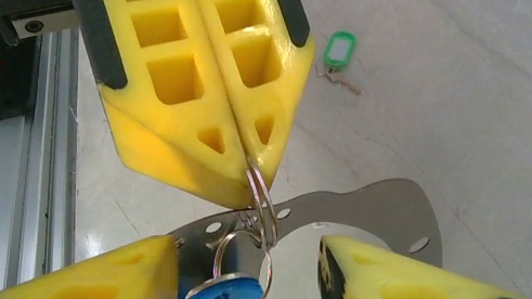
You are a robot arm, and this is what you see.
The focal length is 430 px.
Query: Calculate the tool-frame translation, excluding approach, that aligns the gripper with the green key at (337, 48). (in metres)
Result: right by 0.083, then down by 0.055
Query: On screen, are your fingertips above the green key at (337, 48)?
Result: no
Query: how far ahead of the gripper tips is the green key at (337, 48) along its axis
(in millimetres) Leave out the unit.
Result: 293
